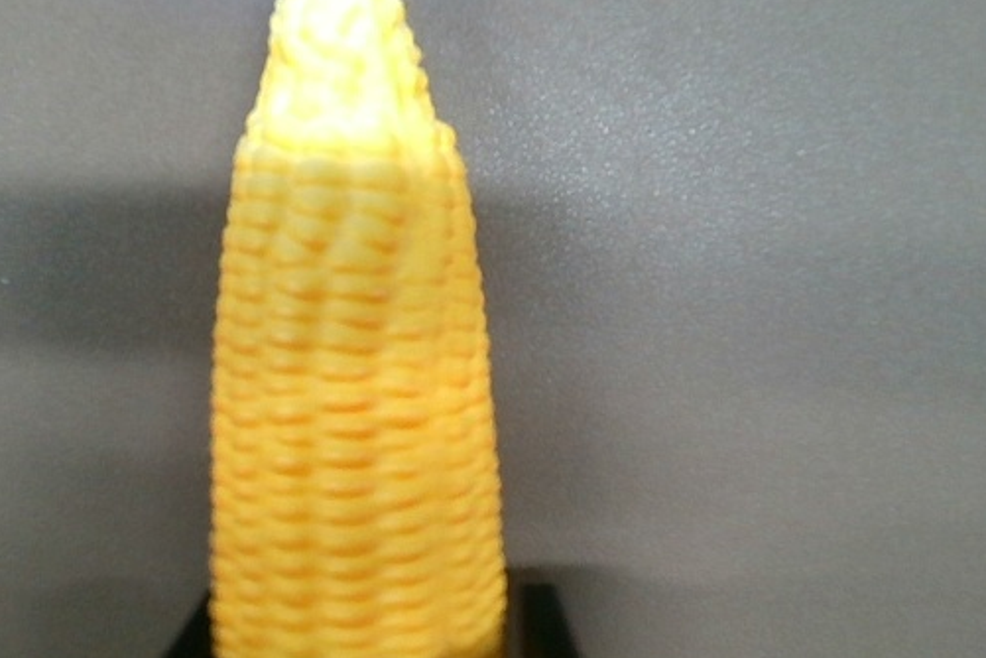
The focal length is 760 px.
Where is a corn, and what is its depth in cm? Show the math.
Position in the image: (357, 566)
Opposite edges: (215, 360), (487, 360)
Span in the image = 487 - 215 = 272 px
Real span ≈ 4.3 cm
Depth = focal length · real span / span in the image = 760 · 4.3 / 272 = 12.0 cm
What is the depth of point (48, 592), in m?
0.149
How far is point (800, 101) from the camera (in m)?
0.133
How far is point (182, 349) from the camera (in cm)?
14.1
